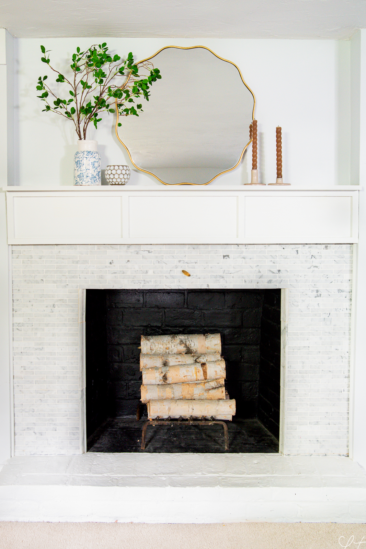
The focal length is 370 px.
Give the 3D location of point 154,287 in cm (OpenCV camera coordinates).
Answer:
(-16, 7, 200)

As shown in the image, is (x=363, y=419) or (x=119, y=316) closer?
(x=363, y=419)

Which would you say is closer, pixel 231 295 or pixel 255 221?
pixel 255 221

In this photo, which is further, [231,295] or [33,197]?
[231,295]

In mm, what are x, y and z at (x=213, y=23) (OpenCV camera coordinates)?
(157, -1287, 1899)

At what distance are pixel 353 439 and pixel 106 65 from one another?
2.46 m

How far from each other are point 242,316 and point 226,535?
117cm

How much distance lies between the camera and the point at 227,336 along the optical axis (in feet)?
7.88

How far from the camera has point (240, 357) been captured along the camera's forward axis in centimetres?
242

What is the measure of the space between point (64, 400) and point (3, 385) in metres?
0.34

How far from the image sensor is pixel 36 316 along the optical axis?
6.57 feet

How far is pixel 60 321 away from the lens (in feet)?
6.58

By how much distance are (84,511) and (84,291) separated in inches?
42.4

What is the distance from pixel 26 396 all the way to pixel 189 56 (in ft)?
6.75

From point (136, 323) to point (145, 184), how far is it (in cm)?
88

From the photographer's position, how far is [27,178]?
2.08 meters

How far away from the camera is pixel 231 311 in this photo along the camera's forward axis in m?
2.38

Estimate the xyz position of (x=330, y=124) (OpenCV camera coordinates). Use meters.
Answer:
(0.83, -0.84, 2.10)

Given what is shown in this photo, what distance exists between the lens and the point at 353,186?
193cm

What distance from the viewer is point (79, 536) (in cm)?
170

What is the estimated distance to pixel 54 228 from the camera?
6.37 ft
